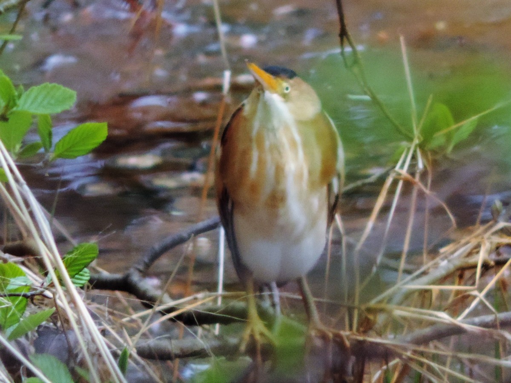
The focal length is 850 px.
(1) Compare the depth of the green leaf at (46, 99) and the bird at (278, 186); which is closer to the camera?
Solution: The green leaf is closer.
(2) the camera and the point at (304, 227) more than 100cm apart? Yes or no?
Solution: no
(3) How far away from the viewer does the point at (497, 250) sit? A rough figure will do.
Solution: Maybe 63cm.
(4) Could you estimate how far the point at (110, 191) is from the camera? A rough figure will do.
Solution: I'd say 76cm.
